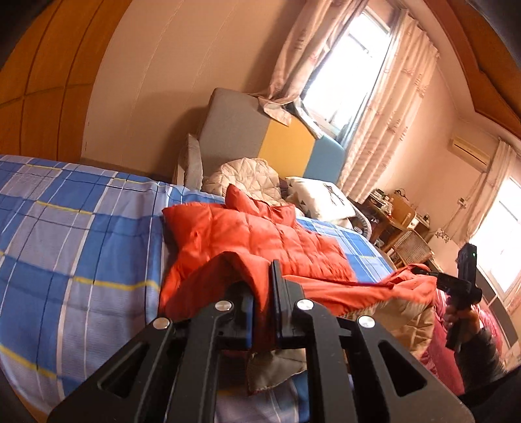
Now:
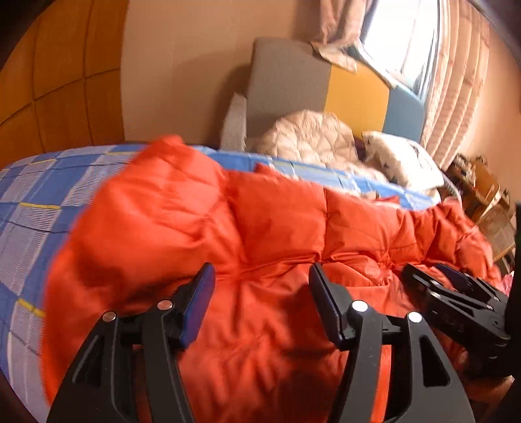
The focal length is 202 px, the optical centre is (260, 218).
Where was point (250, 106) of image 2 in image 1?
[201, 148]
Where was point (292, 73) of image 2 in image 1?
[238, 124]
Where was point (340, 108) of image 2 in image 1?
[271, 156]
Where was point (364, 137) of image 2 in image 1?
[287, 180]
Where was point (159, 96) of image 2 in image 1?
[121, 121]
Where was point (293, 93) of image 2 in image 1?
[236, 141]
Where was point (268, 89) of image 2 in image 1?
[217, 136]
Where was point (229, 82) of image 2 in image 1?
[183, 120]
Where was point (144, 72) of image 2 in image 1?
[113, 94]
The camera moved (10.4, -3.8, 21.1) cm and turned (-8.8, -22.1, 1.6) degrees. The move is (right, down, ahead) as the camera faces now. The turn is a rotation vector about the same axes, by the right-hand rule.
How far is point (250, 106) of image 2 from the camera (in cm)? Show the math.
In image 1: (201, 148)
Lens distortion: too large to triangulate
Depth by eye ~ 81.3 cm
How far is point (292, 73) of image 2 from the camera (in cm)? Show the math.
In image 1: (238, 124)
Lens distortion: too large to triangulate
Depth by eye ~ 74.7 cm
